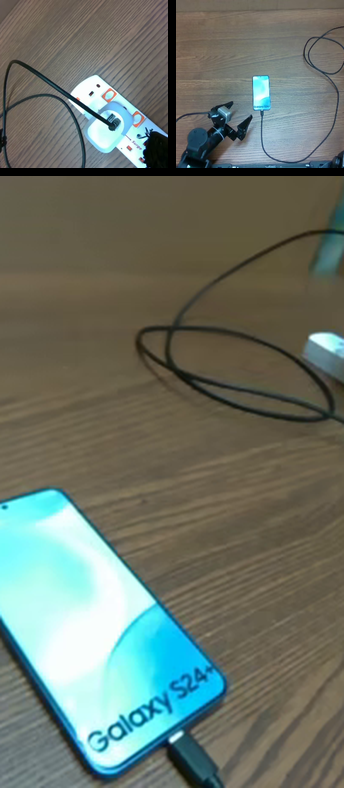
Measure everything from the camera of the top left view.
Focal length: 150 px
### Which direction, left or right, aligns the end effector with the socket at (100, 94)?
Right.

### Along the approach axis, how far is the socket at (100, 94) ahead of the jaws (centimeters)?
Around 15 centimeters to go.

